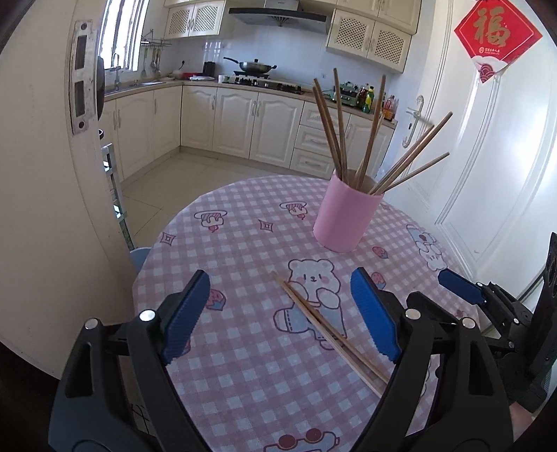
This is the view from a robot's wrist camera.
So which is further, point (217, 206) or point (181, 127)?
Point (181, 127).
Point (243, 289) or point (358, 70), farther from camera?
Point (358, 70).
How far does the camera sit from point (314, 277) in m?
0.28m.
What's the spatial distance between point (181, 127) and point (163, 114) in m?
0.35m.
